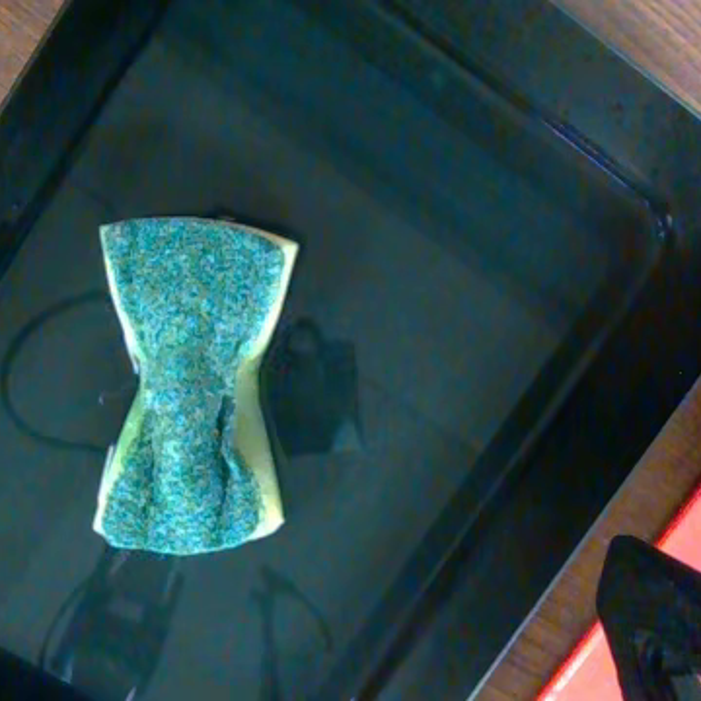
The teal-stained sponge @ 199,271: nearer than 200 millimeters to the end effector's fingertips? Yes.
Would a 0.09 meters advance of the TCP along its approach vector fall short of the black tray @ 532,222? Yes.
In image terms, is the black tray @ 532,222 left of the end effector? No.
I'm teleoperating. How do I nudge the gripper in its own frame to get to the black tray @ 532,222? Right 77 millimeters, up 20 millimeters, forward 130 millimeters.
